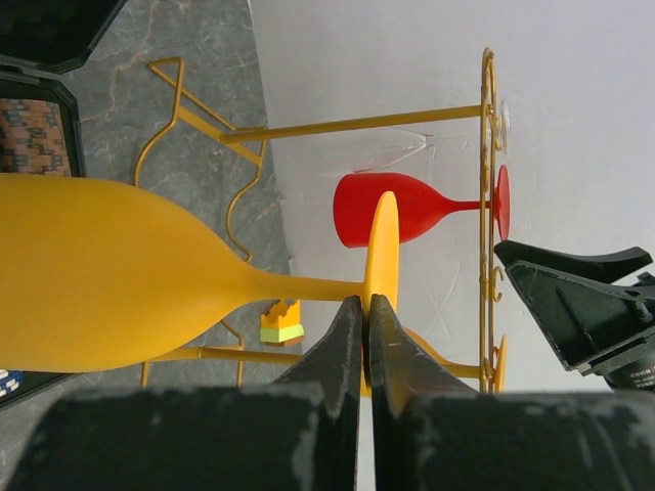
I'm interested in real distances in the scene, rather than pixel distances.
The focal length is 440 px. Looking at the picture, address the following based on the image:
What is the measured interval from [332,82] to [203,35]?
0.203 meters

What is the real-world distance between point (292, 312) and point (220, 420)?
2.164 feet

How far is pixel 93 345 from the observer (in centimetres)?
16.1

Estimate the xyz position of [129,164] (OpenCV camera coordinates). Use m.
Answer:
(-0.189, -0.078, 0.447)

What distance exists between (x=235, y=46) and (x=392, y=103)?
23.0cm

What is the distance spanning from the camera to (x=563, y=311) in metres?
0.286

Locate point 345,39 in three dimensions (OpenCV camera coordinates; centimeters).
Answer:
(2.8, -30.3, 65.0)

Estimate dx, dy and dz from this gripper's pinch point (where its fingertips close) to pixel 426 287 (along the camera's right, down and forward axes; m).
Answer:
(0.148, 0.051, 0.563)

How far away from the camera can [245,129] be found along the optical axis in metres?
0.619

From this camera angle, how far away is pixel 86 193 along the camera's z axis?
0.566ft

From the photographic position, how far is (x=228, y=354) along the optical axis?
456 mm

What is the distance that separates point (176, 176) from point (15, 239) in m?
0.360

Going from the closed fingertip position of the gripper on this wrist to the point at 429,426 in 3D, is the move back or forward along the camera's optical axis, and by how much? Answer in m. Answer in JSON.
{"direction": "back", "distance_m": 0.117}

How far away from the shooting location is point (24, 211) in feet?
0.540

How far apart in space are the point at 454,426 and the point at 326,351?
65 mm

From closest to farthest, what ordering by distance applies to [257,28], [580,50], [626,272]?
[626,272]
[580,50]
[257,28]

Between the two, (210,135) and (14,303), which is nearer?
(14,303)

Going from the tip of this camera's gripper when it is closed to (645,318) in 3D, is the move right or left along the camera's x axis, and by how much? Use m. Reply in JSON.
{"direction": "right", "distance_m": 0.193}

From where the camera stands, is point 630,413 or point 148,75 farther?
point 148,75

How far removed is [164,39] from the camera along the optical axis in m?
0.487

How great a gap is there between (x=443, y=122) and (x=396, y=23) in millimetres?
153

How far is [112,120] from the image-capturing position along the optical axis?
429mm

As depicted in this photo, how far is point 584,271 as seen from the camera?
324mm

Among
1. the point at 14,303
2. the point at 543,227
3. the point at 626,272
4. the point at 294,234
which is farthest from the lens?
the point at 294,234

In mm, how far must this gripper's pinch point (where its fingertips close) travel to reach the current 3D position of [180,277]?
68

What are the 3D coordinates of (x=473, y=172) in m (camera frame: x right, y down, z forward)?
(0.216, -0.108, 0.633)

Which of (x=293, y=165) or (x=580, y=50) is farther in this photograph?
(x=293, y=165)
